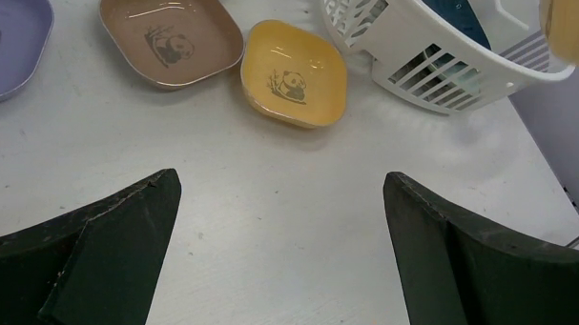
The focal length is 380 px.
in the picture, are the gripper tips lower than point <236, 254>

no

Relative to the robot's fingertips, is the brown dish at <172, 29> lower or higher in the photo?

higher

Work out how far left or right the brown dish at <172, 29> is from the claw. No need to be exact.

left by 145 mm

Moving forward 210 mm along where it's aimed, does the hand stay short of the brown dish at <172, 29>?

yes

